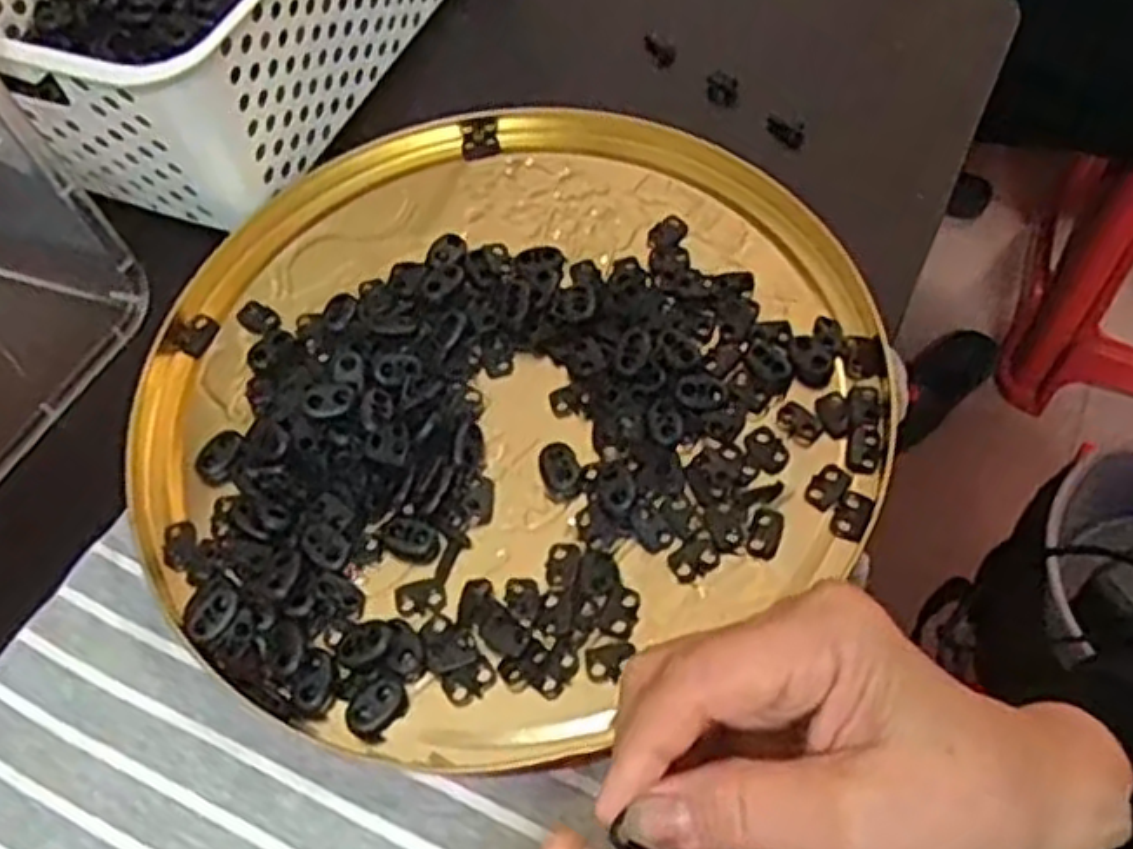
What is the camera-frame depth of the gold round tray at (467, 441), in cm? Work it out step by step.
Edge pixels: (124, 441), (894, 441)
Actual size parallel to the image plane ≈ 31.2 cm
Size in the image = 894 − 124 = 770 px
Focal length ≈ 1090 px
Depth = focal length × actual size ÷ size in the image = 1090 × 31.2 ÷ 770 = 44.2 cm
